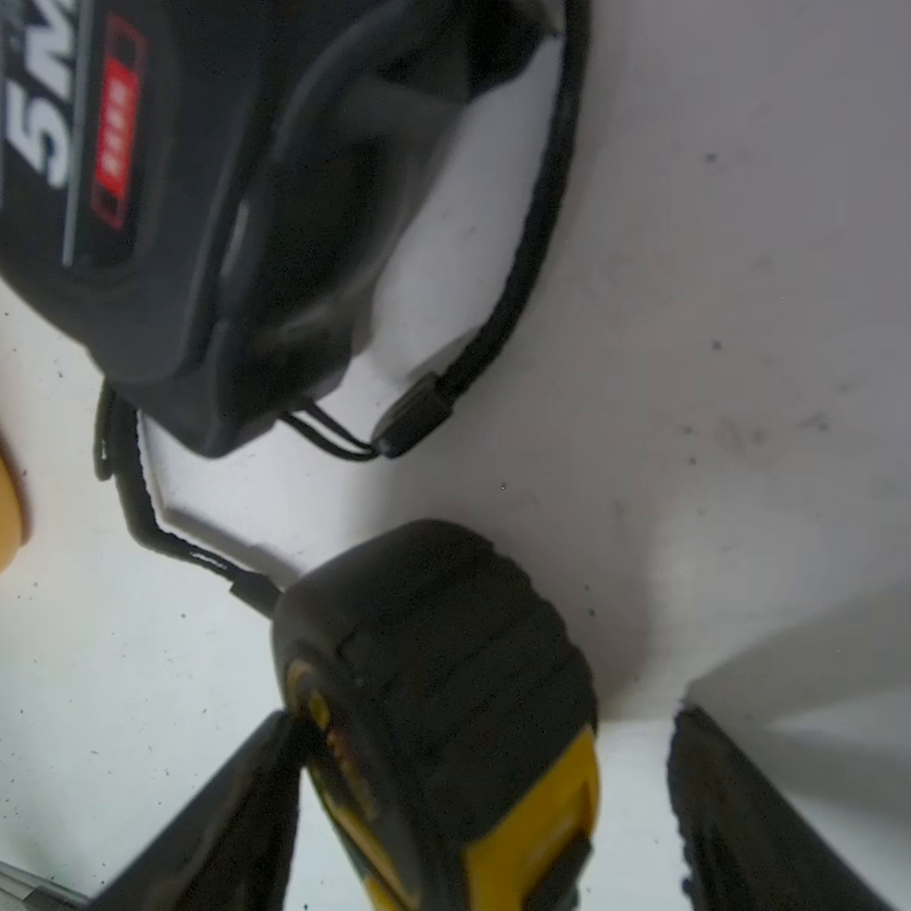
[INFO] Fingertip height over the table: 0.017 m.
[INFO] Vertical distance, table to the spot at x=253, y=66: 0.037 m.
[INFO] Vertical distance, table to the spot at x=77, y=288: 0.039 m.
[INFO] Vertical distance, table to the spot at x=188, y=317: 0.037 m.
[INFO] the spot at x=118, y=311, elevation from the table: 0.039 m.
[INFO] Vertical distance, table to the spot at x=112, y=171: 0.039 m.
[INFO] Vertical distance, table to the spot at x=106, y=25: 0.038 m.
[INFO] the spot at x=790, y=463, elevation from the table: 0.000 m.
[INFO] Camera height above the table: 0.078 m.
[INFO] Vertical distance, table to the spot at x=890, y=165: 0.000 m.
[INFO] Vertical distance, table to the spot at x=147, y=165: 0.038 m.
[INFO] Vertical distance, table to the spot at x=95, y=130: 0.039 m.
